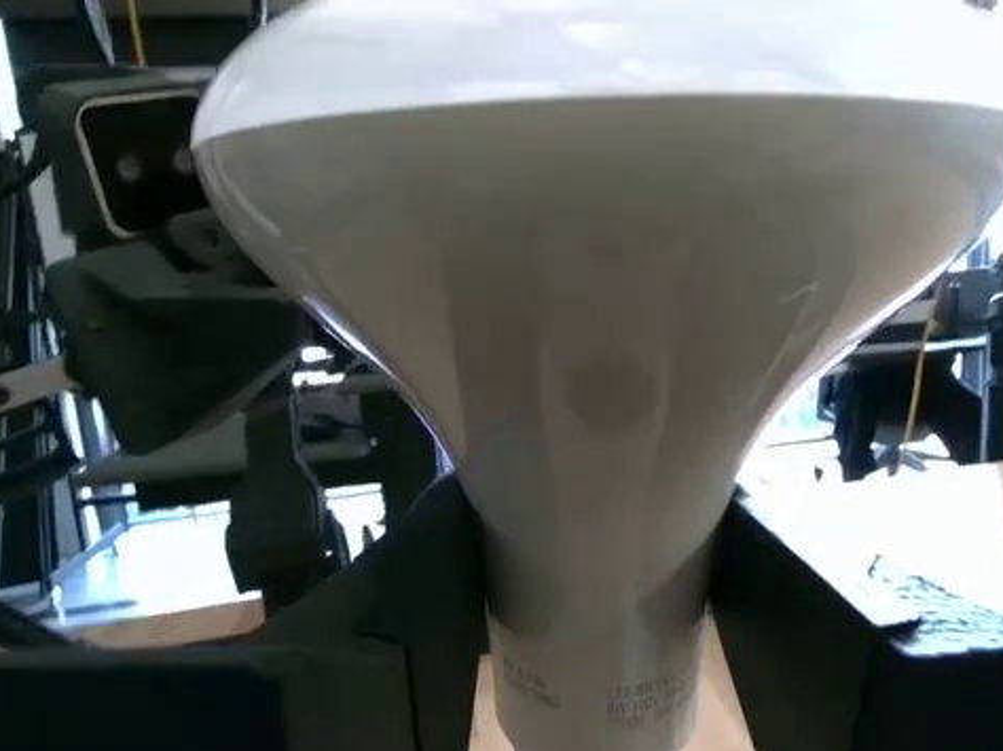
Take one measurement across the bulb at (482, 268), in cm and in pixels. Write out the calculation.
Real span ≈ 7.0 cm
Edge pixels: (203, 105), (756, 429)
Span in pixels = √((756 − 203)² + (429 − 105)²) = 641 px
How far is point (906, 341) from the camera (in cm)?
205.5
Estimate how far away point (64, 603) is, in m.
2.416
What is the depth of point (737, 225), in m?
0.061
